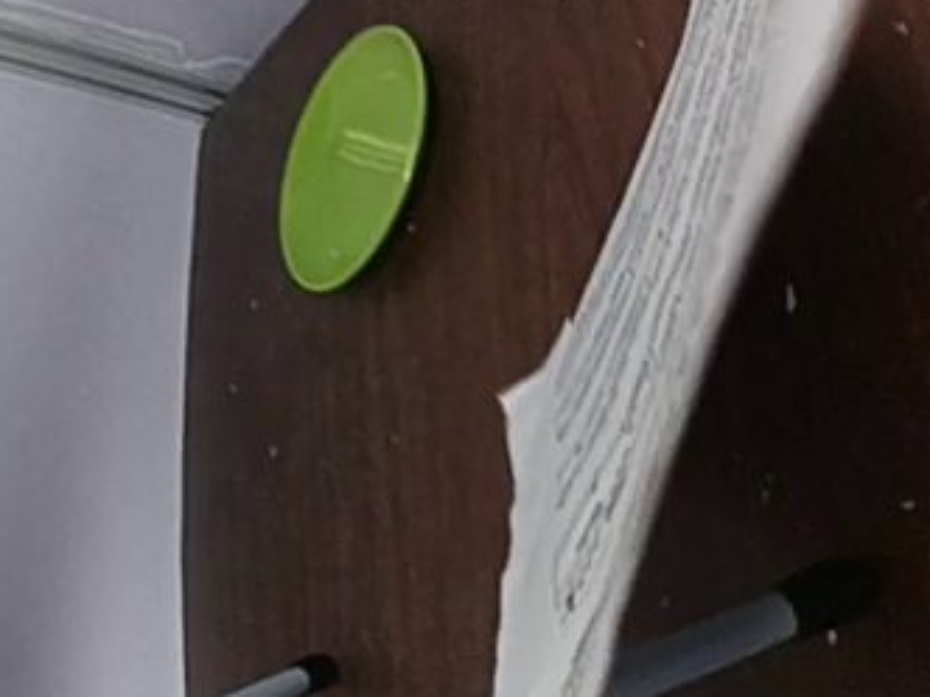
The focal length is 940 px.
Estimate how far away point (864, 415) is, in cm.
26.1
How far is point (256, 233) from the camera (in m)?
0.631
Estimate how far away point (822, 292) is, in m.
0.278
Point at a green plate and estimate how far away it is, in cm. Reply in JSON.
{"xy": [357, 144], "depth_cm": 51.4}
